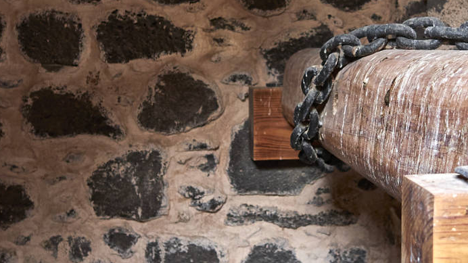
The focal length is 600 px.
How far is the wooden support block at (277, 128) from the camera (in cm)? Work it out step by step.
Opposite edges: (271, 87), (275, 160)
Actual span ~ 21.6 cm
Span in pixels = sqrt((275 - 271)**2 + (160 - 87)**2) = 73 px
Distance from the camera = focal length * actual span / span in pixels = 600 * 21.6 / 73 = 177.5 cm
